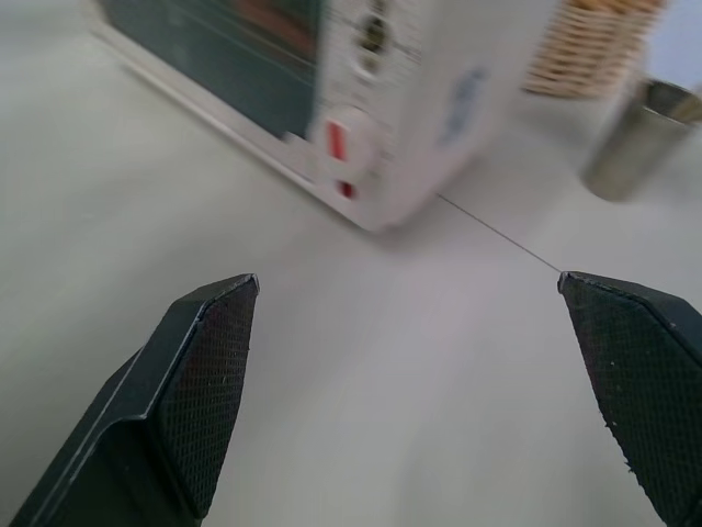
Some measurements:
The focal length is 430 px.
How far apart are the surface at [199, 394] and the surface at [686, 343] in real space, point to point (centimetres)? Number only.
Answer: 7.5
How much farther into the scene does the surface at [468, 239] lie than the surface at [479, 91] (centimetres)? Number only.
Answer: 5.9
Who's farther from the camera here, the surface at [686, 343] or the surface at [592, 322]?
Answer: surface at [592, 322]
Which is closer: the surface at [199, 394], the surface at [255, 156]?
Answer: surface at [199, 394]
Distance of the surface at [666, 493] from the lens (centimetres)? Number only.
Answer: 6.8
